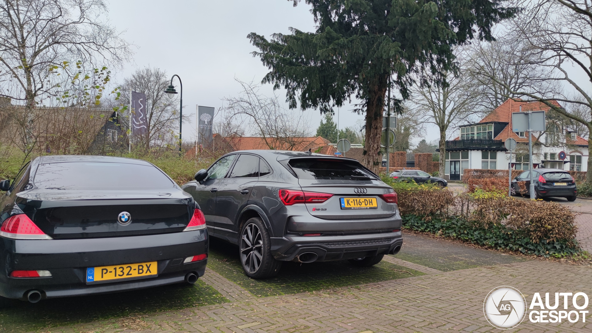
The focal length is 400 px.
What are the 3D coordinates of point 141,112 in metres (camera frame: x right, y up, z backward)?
(-5.88, 2.04, -15.31)

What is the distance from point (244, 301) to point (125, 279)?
4.01 feet

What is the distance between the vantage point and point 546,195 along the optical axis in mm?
18344

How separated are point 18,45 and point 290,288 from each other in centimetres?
1474

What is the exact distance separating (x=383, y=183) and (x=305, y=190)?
1.23 metres

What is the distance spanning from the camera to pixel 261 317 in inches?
144

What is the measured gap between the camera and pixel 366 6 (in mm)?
10641

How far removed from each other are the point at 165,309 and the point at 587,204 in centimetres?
1982

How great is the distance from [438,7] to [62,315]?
10098mm

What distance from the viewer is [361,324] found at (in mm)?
3555

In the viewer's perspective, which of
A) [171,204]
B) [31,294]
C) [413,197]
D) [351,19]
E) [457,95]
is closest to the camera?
[31,294]

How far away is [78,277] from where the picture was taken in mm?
3184

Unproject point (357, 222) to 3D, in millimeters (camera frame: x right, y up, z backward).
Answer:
(697, -635, -4594)

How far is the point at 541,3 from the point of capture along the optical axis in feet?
43.7

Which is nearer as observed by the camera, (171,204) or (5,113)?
(171,204)

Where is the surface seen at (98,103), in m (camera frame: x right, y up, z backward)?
(-5.18, 1.64, -10.56)

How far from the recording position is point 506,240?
23.6ft

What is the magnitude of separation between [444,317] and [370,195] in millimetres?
1572

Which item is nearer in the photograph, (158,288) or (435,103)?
(158,288)

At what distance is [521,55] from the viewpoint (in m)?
19.4

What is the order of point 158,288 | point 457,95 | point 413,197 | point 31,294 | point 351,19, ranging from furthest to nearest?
point 457,95
point 351,19
point 413,197
point 158,288
point 31,294

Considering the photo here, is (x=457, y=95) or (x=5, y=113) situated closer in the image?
(x=5, y=113)

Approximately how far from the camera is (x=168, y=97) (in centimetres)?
4047
